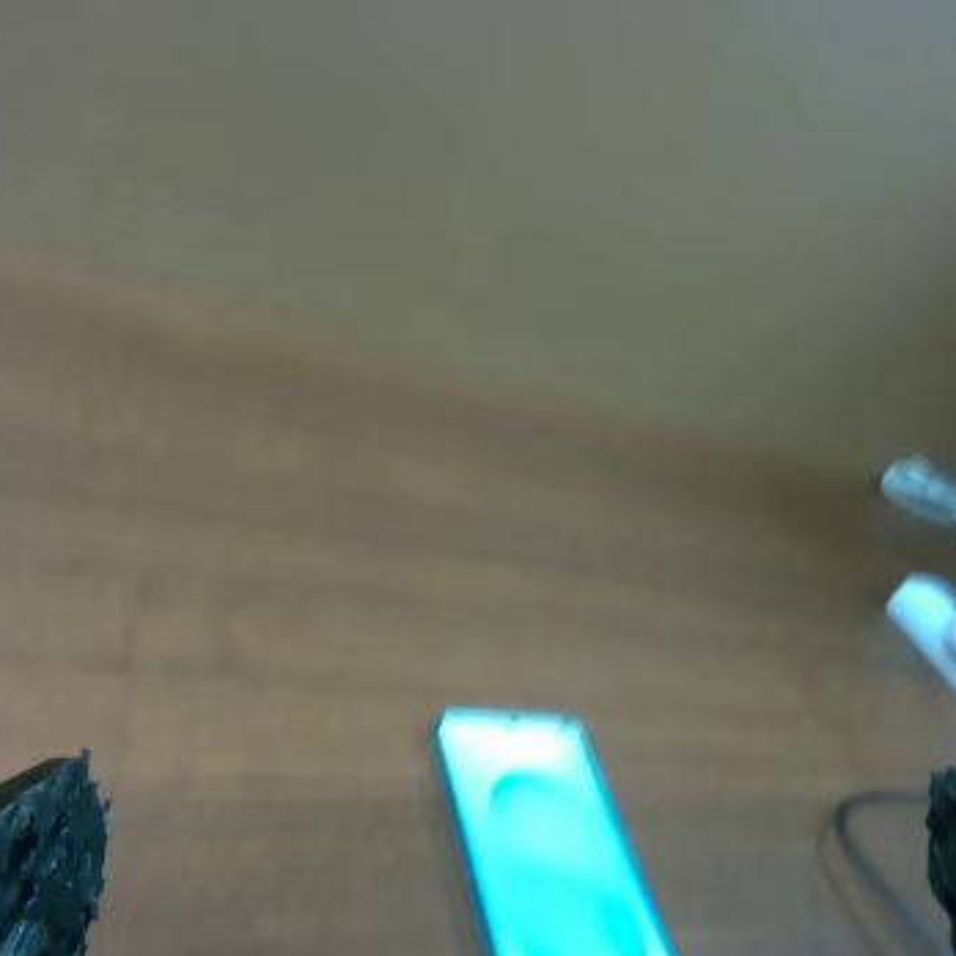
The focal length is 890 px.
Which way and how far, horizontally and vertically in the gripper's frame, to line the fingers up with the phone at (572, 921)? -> Move the gripper 1.4 cm right and 19.6 cm down.
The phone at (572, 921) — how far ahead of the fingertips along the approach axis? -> I'd say 14.1 cm.
